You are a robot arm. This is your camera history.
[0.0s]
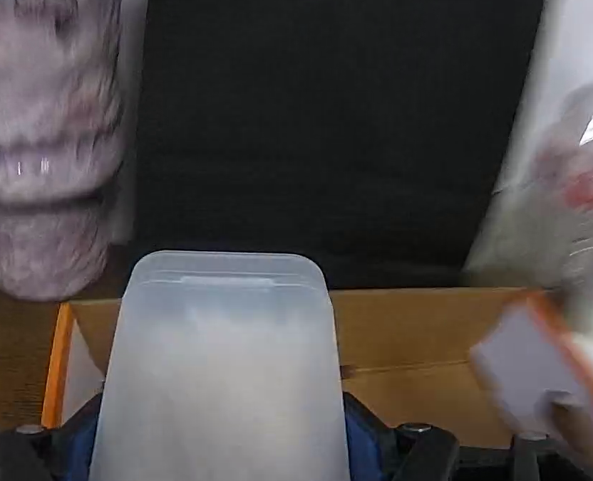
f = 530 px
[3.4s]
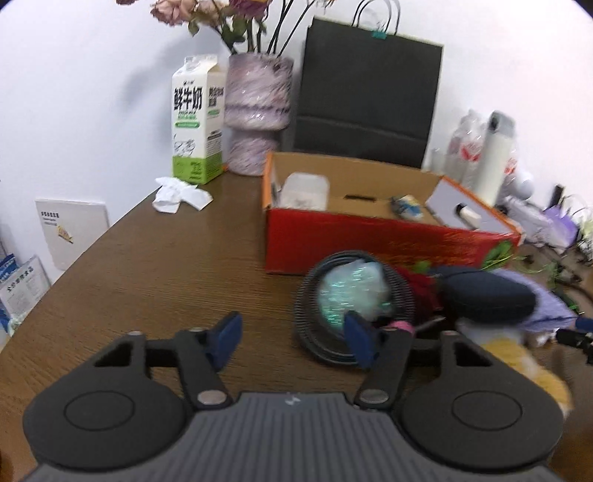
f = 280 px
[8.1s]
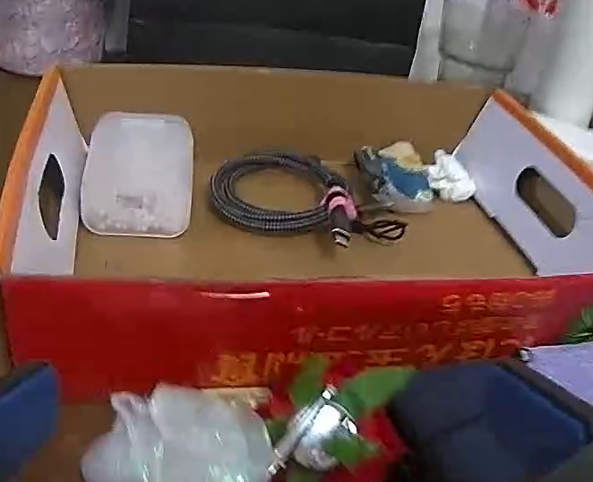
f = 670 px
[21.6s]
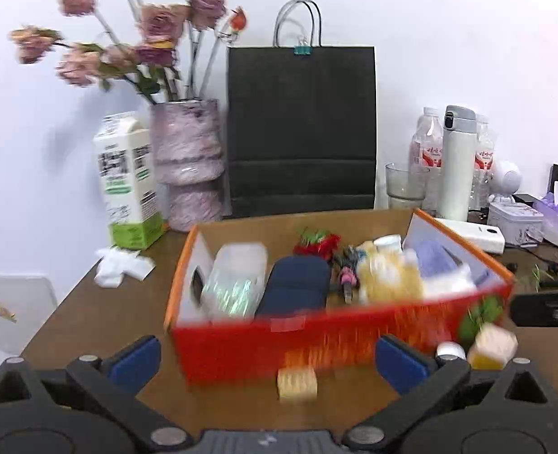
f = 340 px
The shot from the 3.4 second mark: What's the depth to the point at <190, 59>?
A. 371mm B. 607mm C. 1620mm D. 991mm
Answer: A
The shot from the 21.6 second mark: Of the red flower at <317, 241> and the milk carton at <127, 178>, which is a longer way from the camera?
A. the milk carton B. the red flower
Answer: A
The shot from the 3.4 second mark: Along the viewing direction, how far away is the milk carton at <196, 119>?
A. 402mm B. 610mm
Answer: A
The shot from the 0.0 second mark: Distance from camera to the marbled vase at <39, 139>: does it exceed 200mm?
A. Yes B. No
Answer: A
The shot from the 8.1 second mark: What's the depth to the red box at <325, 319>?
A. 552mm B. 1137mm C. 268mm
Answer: C
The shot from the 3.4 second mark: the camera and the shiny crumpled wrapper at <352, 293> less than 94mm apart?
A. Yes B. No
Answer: B
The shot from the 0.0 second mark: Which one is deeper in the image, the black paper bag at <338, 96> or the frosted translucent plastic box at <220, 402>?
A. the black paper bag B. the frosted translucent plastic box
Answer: A
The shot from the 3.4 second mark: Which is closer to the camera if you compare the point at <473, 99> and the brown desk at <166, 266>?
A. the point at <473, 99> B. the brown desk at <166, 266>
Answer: B
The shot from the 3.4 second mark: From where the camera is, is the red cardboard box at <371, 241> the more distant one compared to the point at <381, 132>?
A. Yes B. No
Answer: B
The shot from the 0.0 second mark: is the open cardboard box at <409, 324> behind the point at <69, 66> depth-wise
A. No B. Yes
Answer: B
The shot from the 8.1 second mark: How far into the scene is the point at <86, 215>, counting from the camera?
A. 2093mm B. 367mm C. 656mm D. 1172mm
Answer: B
